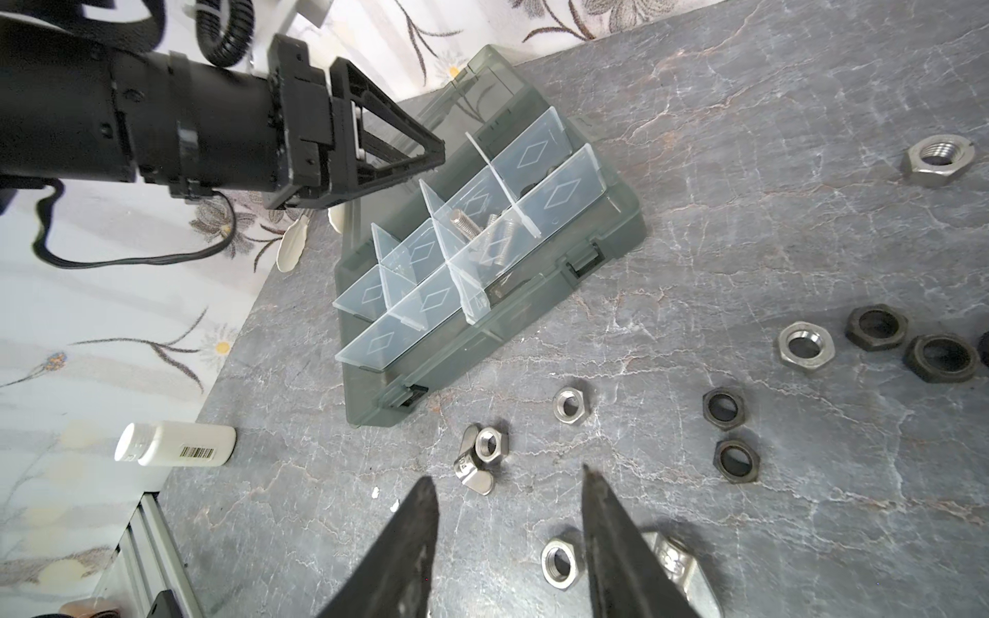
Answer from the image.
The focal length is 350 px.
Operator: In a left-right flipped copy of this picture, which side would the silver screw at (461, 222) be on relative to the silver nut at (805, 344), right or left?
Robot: Right
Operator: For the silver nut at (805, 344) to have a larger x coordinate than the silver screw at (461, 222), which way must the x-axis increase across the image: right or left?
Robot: Right
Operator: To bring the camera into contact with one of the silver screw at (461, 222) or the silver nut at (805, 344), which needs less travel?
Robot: The silver nut
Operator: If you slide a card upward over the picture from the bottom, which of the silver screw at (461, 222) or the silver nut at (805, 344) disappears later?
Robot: The silver screw
